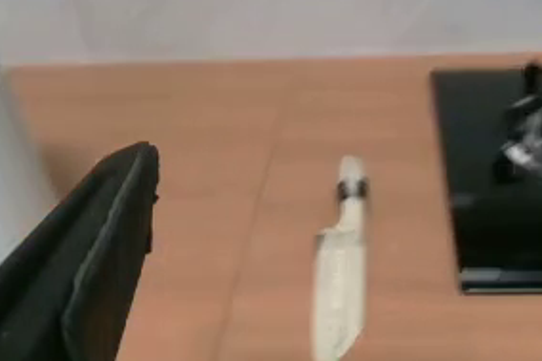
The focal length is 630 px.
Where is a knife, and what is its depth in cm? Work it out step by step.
Location: (340, 277)
Endpoints: (315, 264), (365, 266)
Size in the image = sqrt((365 - 315)^2 + (266 - 264)^2) = 50 px
Actual size ≈ 4.5 cm
Depth = focal length * actual size / size in the image = 630 * 4.5 / 50 = 56.7 cm
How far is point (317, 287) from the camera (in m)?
0.536
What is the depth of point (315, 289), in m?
0.536
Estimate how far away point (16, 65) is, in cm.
96.9
